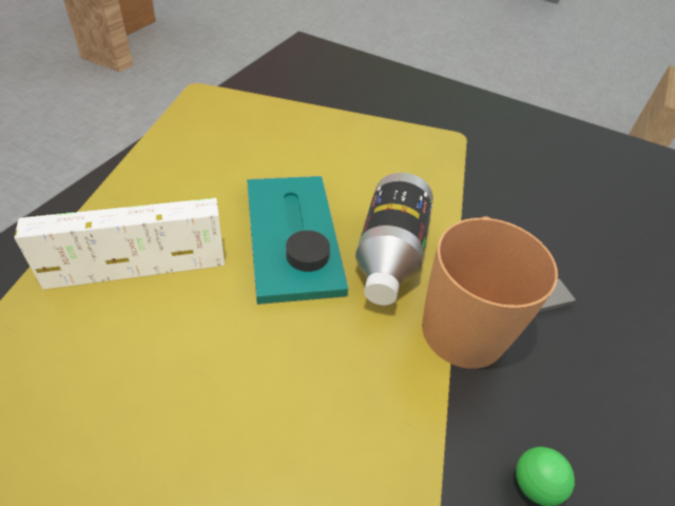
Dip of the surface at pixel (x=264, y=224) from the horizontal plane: 0°
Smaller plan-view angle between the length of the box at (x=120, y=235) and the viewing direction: 71°
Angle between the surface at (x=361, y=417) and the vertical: 90°
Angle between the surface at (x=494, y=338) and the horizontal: 85°
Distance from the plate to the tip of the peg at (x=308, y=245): 1.4 cm
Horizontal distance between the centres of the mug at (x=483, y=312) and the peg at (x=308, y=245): 16.9 cm
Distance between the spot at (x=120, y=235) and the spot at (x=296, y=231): 17.6 cm
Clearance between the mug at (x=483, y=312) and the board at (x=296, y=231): 7.4 cm
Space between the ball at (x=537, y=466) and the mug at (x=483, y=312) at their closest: 8.0 cm
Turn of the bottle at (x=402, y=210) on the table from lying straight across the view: 76°
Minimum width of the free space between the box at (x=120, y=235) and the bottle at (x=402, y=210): 13.0 cm
